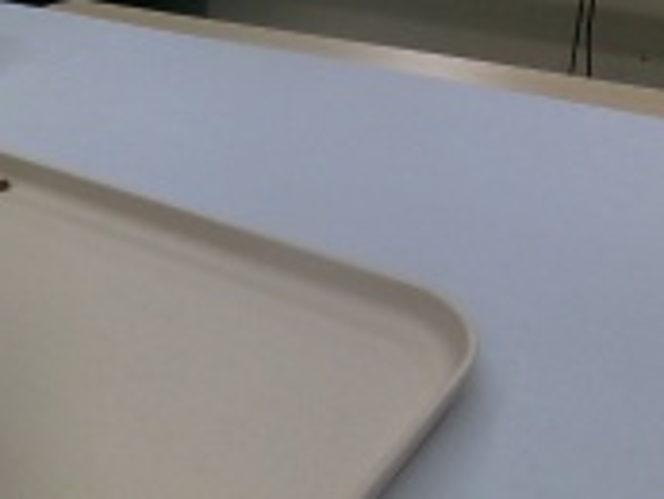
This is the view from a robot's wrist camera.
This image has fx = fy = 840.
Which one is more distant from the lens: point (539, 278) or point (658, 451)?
point (539, 278)

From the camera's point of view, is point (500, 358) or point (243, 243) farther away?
point (243, 243)

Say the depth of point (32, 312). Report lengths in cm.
28.0

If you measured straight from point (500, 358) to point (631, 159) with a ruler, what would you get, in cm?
17.0

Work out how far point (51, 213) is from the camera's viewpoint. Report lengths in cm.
34.1

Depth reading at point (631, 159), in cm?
38.9

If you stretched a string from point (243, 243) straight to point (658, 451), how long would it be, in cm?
15.4

